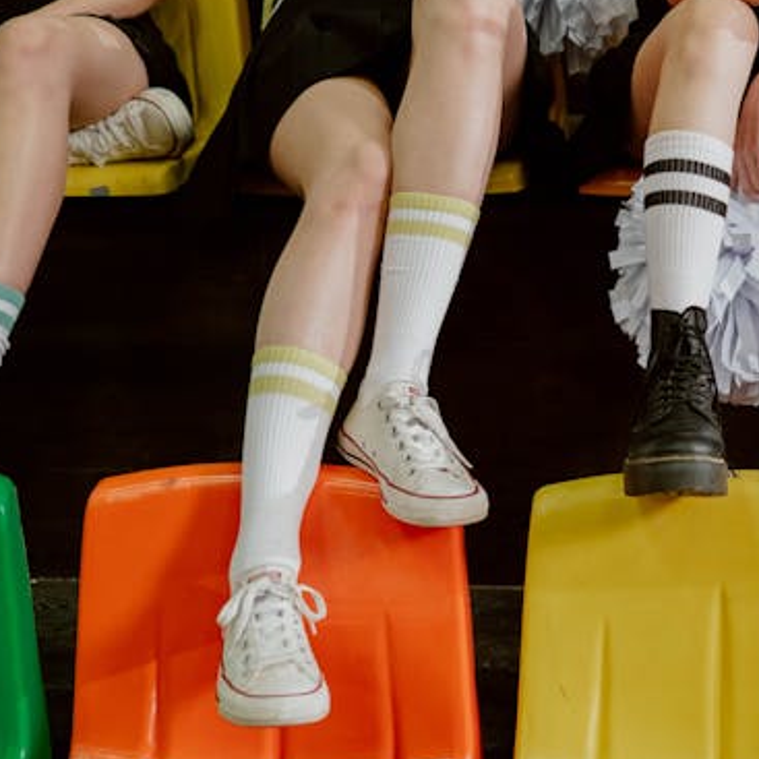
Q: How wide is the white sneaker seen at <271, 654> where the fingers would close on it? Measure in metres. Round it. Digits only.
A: 0.1
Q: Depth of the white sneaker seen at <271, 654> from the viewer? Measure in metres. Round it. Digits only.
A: 2.3
